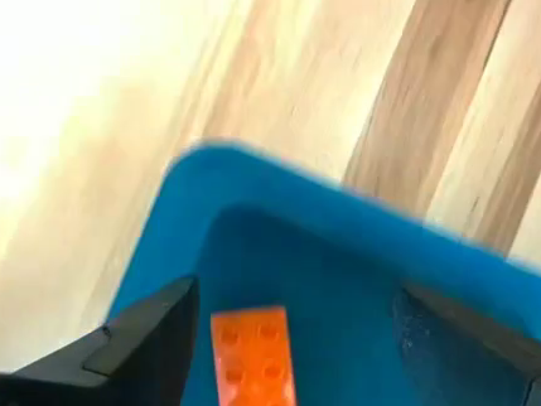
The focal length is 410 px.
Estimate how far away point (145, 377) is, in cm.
7.0
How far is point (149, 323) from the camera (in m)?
0.08
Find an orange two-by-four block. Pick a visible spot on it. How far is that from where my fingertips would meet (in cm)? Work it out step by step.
Where the fingertips would meet: at (301, 297), depth: about 11.0 cm
Orange two-by-four block: at (249, 330), depth: about 16.5 cm
Ahead = object depth - fingertip depth = 16.5 - 11.0 = 5.5 cm
Right of the fingertips: about -1.6 cm
Down from the fingertips: about 2.3 cm
Total distance = sqrt(ahead^2 + right^2 + down^2) = sqrt(5.5^2 + (-1.6)^2 + 2.3^2) = 6.2 cm
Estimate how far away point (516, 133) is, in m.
0.20
